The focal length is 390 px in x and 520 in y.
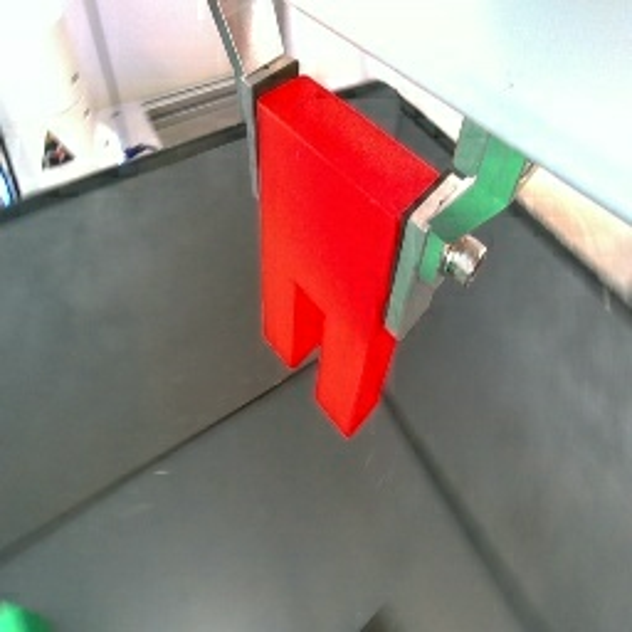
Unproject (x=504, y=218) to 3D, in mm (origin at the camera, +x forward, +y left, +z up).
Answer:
(403, -206, 79)

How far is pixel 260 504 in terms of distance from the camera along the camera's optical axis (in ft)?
1.277

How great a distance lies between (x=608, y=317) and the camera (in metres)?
0.341

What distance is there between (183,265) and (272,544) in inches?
8.92

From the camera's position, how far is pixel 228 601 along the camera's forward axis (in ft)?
1.136

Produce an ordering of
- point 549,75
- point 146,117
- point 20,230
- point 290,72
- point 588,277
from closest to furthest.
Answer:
point 549,75
point 290,72
point 20,230
point 588,277
point 146,117

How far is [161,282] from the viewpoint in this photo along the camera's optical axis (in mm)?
390

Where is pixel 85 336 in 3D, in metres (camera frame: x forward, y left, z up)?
(0.364, 0.212, -0.013)

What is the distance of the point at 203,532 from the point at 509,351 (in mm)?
329

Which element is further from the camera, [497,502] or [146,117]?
[146,117]

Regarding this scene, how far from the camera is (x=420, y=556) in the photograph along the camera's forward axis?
372 millimetres

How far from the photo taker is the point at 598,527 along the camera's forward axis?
32.5 cm

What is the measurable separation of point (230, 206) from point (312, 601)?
0.304m

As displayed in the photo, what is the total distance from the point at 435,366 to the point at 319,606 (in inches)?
8.46

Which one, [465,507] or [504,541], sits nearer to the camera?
[504,541]

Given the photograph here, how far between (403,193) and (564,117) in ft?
0.183

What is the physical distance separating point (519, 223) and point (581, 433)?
0.162 m

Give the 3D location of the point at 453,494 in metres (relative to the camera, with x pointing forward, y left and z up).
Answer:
(0.395, -0.148, -0.136)

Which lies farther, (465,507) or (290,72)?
(465,507)

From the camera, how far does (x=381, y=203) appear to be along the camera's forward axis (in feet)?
0.392

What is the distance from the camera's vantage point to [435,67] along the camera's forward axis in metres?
0.080

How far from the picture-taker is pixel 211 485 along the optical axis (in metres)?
0.397

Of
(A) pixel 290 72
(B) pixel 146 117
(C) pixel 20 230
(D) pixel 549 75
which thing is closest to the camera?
(D) pixel 549 75
